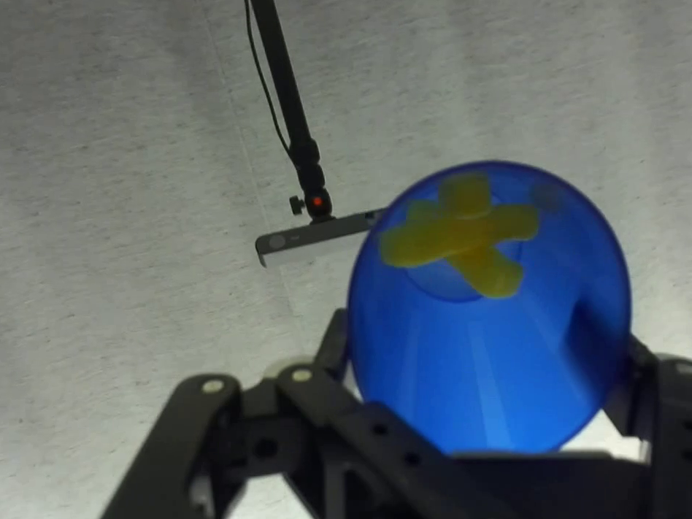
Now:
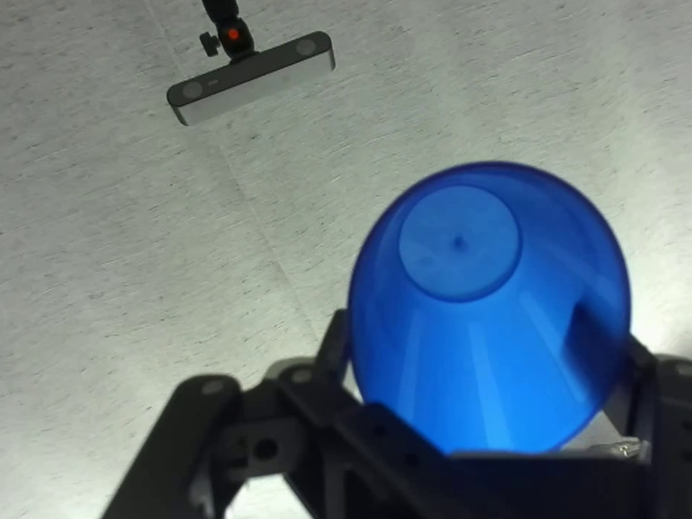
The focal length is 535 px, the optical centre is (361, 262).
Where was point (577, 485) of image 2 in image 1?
on the gripper
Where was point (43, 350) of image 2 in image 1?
[82, 428]
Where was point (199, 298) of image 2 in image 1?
hidden
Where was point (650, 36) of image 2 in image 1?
[678, 222]
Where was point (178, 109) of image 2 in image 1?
[262, 255]
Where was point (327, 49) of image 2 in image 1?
hidden
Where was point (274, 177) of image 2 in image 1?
[323, 300]
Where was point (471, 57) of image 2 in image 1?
hidden
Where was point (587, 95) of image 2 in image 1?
hidden
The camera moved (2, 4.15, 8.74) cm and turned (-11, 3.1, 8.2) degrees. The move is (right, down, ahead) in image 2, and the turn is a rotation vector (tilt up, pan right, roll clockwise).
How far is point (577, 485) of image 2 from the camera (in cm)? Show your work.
Match in image 1: it moves with the camera, so can't triangulate
Depth by eye ≈ 8.7 cm
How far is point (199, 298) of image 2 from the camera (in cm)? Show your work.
Match in image 1: hidden, so can't triangulate
Depth by eye ≈ 103.3 cm
